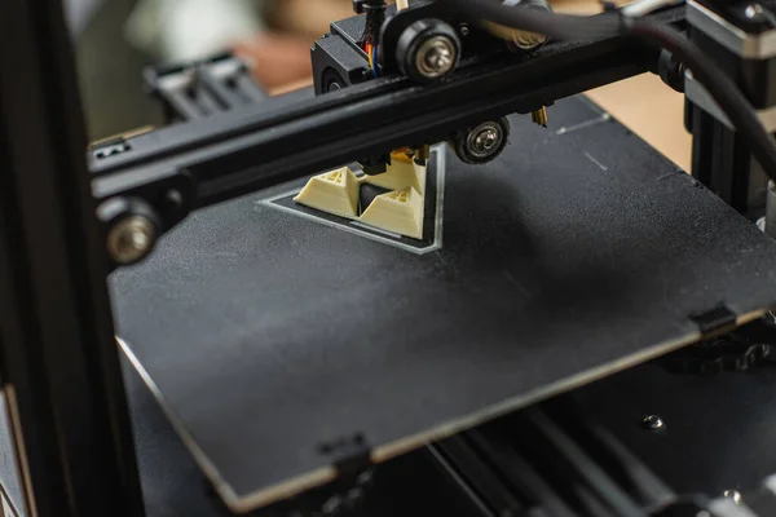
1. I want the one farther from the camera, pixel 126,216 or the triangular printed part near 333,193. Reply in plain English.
Of pixel 126,216 and the triangular printed part near 333,193, the one with the larger depth is the triangular printed part near 333,193.
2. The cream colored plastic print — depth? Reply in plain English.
Seen from the camera, the cream colored plastic print lies at a depth of 902 mm.
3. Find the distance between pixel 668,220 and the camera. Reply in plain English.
Pixel 668,220 is at a depth of 905 mm.
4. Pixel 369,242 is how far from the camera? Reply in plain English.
From the viewpoint of this photo, pixel 369,242 is 895 mm away.
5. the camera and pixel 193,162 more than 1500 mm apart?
No
